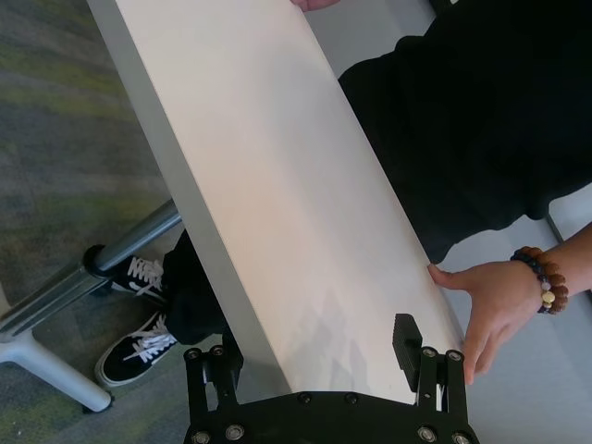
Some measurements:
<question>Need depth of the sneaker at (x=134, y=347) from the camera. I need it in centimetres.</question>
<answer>87.3</answer>
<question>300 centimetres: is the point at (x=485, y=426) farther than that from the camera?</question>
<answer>no</answer>
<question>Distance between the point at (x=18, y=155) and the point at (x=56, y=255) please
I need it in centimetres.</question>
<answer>27.3</answer>
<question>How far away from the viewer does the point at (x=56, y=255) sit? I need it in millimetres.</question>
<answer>878</answer>
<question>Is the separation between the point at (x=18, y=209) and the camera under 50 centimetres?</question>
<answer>no</answer>
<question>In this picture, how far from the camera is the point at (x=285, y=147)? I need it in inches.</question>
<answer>9.6</answer>
